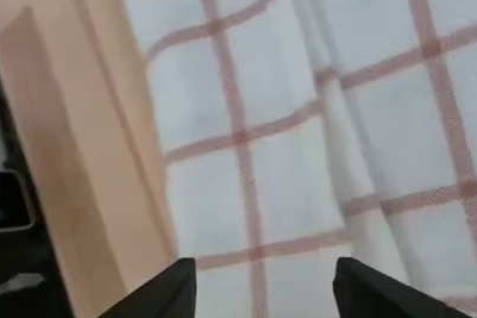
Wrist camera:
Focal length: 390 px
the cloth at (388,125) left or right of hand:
right
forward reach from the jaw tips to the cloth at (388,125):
3 inches
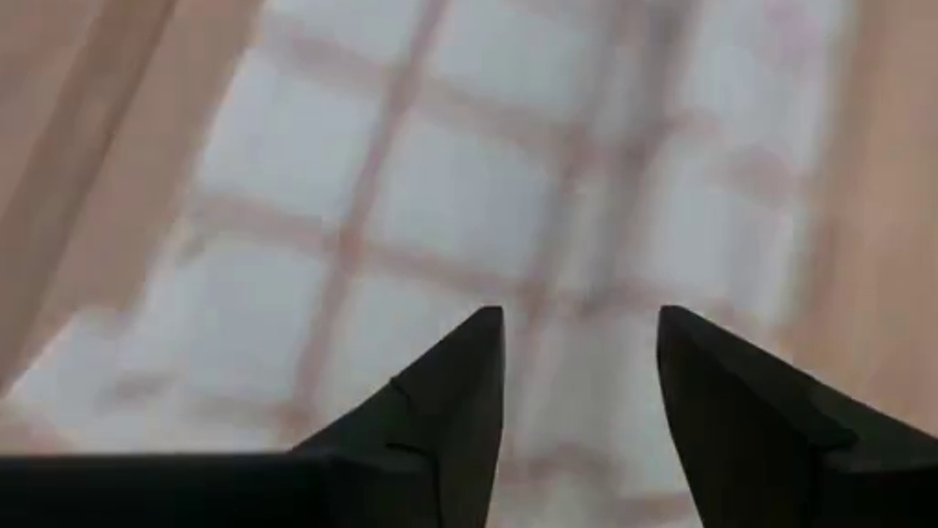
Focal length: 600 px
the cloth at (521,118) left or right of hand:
left
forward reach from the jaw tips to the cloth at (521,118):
6 inches
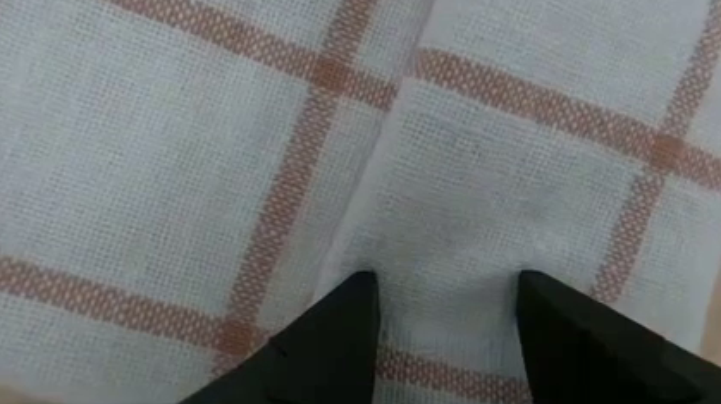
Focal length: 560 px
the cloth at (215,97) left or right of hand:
left
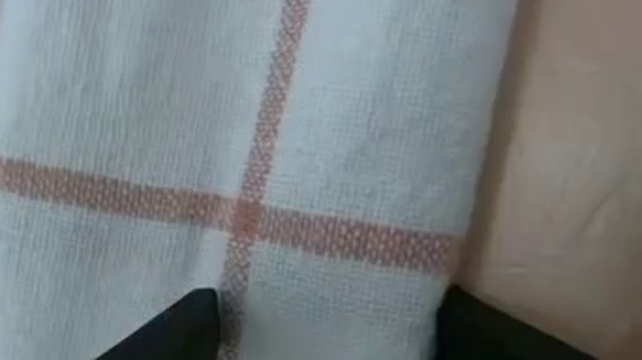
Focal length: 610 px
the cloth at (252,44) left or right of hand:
left
